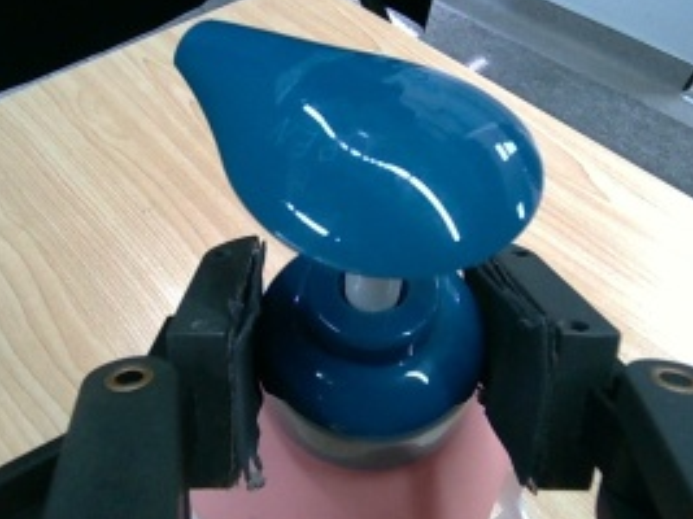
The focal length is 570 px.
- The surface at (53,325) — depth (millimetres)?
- Around 313 mm.
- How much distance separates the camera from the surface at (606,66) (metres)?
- Depth: 1.623 m.
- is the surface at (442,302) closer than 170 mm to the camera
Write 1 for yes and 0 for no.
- 1
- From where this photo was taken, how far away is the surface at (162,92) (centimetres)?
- It's about 44.5 cm away.
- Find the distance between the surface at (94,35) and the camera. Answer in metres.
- That's 1.204 m.
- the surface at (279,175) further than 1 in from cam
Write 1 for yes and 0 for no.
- 1
